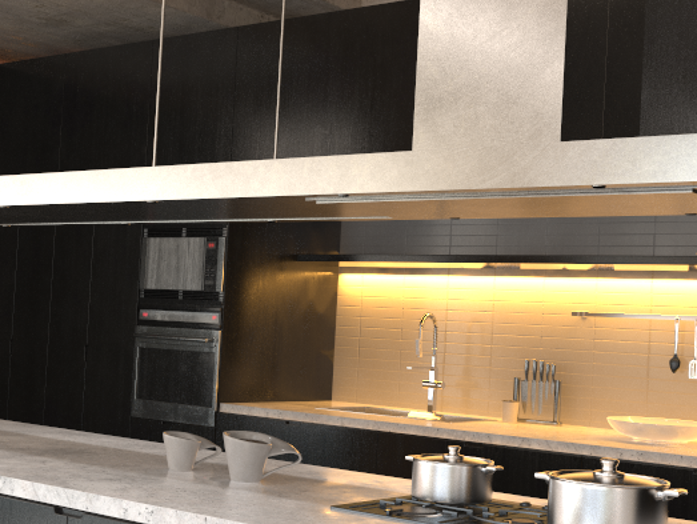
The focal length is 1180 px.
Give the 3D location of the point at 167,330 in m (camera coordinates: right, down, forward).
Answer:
(-1.03, 0.39, 6.68)

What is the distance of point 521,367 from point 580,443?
4.35 feet

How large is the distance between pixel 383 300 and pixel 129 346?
59.5 inches

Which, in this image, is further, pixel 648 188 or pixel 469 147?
pixel 469 147

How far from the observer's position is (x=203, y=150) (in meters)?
6.62

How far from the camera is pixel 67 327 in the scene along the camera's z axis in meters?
7.22

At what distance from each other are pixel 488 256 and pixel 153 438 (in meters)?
2.17

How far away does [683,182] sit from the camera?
7.41 ft

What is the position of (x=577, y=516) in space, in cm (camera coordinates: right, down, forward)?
(48, 53, 246)

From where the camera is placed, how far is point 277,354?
6.81 metres

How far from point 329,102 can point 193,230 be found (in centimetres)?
113

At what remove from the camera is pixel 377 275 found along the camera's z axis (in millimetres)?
7075

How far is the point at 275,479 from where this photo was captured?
132 inches

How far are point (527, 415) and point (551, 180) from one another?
397 centimetres

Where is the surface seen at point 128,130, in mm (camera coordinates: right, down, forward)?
(-1301, -779, 7014)

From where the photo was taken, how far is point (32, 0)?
6.77 metres

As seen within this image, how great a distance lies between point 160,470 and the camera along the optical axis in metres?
3.41

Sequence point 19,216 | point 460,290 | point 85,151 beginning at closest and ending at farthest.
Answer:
point 19,216 → point 460,290 → point 85,151

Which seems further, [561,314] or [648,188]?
[561,314]

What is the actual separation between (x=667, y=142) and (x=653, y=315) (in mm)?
3827

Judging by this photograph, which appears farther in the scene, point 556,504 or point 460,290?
point 460,290

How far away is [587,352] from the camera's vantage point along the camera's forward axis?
6205 mm

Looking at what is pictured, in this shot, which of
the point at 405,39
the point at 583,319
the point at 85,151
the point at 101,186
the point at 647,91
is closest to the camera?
the point at 101,186
